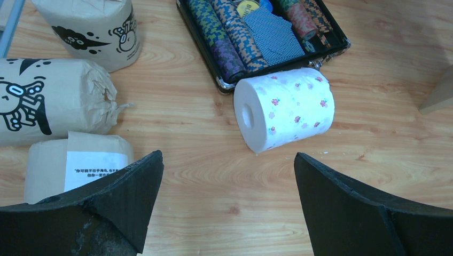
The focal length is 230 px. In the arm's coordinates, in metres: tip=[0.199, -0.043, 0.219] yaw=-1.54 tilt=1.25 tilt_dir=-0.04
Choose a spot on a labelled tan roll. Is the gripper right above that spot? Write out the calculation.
Labelled tan roll: at (75, 165)
Spot straight below the gripper: (198, 190)
Offset right in the picture ≈ -0.130 m
Offset up in the picture ≈ 0.008 m
Picture right, in the arm's axes = (cos(yaw), sin(yaw)) = (cos(-1.54), sin(-1.54)) = (0.031, -1.000)
Picture up, in the arm's axes = (-sin(yaw), cos(yaw)) = (1.000, 0.031)
Move = offset right × picture right + offset up × picture up = -0.130 × (0.031, -1.000) + 0.008 × (1.000, 0.031) = (0.004, 0.130) m
Target = tip + move = (0.199, -0.043) + (0.004, 0.130) = (0.203, 0.087) m
Length of the move = √(0.004² + 0.130²) = 0.130 m
Lined up (within 0.02 m)? 0.130 ≥ 0.02, so no
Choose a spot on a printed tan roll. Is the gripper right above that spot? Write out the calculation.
Printed tan roll: at (96, 26)
Spot straight below the gripper: (198, 190)
Offset right in the picture ≈ -0.146 m
Offset up in the picture ≈ 0.182 m
Picture right, in the arm's axes = (cos(yaw), sin(yaw)) = (cos(-1.54), sin(-1.54)) = (0.031, -1.000)
Picture up, in the arm's axes = (-sin(yaw), cos(yaw)) = (1.000, 0.031)
Move = offset right × picture right + offset up × picture up = -0.146 × (0.031, -1.000) + 0.182 × (1.000, 0.031) = (0.177, 0.152) m
Target = tip + move = (0.199, -0.043) + (0.177, 0.152) = (0.376, 0.109) m
Length of the move = √(0.177² + 0.152²) = 0.233 m
Lined up (within 0.02 m)? 0.233 ≥ 0.02, so no
